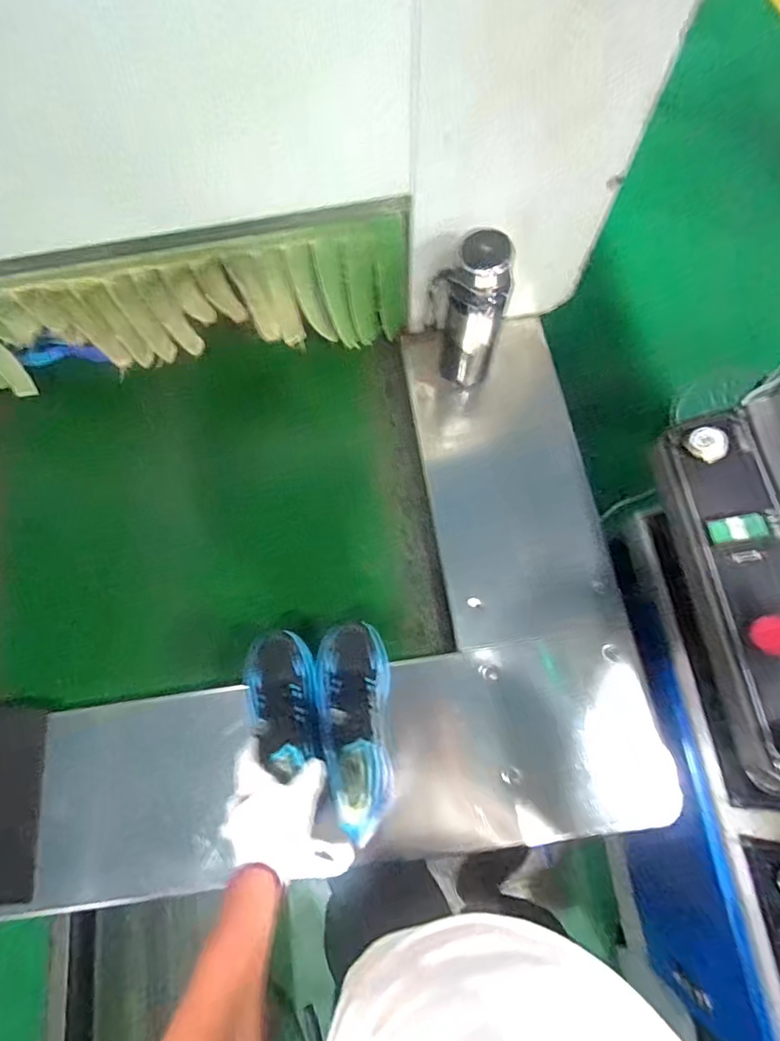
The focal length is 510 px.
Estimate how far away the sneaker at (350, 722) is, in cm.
62.8
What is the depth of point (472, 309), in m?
0.706
